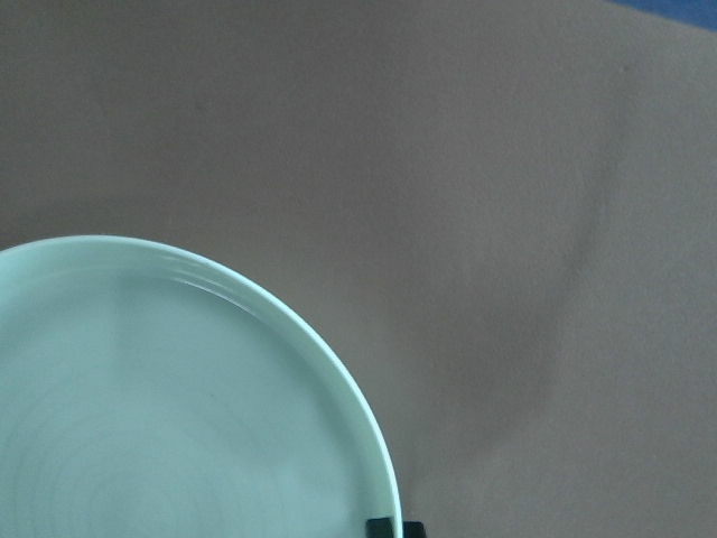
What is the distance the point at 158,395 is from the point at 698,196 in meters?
0.178

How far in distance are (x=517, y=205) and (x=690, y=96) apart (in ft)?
0.191

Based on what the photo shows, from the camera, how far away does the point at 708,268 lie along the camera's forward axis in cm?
15.5

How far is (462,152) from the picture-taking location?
0.159 metres

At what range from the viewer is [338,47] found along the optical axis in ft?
0.527

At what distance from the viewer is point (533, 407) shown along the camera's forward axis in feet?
0.538

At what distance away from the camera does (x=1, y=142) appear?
0.176m

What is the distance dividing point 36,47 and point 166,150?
2.22 inches

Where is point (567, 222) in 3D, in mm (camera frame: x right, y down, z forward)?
(63, -15, 158)

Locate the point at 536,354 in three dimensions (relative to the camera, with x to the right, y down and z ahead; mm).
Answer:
(55, 26, 162)

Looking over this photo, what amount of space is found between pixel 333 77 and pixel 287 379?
9.7 centimetres

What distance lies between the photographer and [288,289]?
170 mm

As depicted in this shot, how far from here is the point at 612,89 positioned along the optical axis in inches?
6.02

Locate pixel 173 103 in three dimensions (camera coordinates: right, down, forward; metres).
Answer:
(-0.060, -0.054, 0.168)

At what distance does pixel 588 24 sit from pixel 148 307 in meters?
0.160

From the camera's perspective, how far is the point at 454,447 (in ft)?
0.552

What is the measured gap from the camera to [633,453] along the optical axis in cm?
16.2

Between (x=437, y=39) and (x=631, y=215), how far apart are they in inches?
3.10
